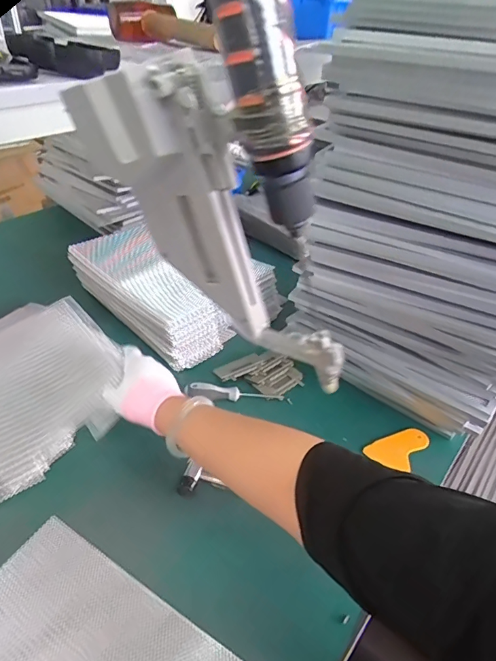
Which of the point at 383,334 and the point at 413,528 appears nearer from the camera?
the point at 413,528

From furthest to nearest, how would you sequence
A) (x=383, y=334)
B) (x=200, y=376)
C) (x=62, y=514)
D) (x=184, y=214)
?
(x=200, y=376) > (x=383, y=334) > (x=62, y=514) > (x=184, y=214)

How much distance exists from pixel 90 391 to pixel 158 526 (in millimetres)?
230

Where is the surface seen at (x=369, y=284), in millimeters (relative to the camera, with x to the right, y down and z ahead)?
(164, -62, 604)

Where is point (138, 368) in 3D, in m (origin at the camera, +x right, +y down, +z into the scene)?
(-0.147, 0.051, 0.605)

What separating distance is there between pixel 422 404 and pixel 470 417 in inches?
2.72

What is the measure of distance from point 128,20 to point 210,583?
770 mm

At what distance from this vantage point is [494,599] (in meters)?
0.237

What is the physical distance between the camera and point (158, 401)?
0.551 meters

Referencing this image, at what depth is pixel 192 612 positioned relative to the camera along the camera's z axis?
486 mm

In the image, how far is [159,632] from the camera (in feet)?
1.555

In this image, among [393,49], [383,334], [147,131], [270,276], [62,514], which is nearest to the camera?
[147,131]

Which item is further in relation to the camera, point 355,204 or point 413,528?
point 355,204

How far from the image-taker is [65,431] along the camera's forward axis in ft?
2.087

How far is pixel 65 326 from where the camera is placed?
0.768 meters

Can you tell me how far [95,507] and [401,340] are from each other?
1.578 feet

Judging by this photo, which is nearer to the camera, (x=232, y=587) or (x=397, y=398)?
(x=232, y=587)

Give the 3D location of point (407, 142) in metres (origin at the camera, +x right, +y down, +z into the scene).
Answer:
(0.174, -0.206, 0.490)

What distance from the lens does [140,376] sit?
0.590 metres

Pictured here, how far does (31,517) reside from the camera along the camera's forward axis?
552mm

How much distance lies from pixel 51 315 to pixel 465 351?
667 mm

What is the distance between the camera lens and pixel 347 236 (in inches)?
23.03

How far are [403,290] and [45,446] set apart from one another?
1.733 feet
